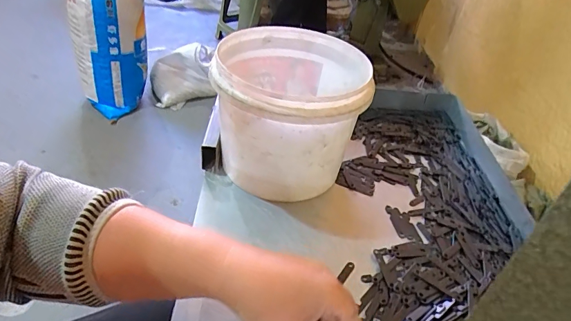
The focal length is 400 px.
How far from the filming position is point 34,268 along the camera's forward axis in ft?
1.008

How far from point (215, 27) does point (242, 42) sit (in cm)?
242.5

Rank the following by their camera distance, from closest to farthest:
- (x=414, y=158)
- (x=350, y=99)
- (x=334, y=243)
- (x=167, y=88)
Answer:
1. (x=350, y=99)
2. (x=334, y=243)
3. (x=414, y=158)
4. (x=167, y=88)

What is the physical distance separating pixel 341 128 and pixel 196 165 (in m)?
1.485

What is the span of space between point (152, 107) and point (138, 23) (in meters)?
0.411

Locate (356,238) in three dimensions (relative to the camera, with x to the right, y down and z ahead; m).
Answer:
(0.083, 0.092, 0.474)

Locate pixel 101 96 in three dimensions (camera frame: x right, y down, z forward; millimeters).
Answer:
(-852, -296, 1859)

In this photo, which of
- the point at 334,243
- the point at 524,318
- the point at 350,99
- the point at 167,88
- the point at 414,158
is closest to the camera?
the point at 524,318

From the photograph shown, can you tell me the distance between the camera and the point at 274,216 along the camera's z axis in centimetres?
48.2

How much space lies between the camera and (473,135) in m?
0.672

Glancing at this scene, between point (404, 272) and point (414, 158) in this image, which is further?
point (414, 158)

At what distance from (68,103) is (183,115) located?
59.1 centimetres

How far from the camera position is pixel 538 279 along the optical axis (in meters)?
0.071

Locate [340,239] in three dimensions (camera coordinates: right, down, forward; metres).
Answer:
(0.064, 0.092, 0.471)

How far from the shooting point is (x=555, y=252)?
2.65 inches

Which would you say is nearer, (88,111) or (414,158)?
(414,158)

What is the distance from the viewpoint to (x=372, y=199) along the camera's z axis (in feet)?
1.733

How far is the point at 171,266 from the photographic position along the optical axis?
0.303 metres

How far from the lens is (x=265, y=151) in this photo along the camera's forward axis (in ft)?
1.477

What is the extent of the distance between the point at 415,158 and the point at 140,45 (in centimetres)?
158.6

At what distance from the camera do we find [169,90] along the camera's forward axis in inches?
80.79

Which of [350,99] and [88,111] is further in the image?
[88,111]

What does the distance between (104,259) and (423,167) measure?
443 millimetres
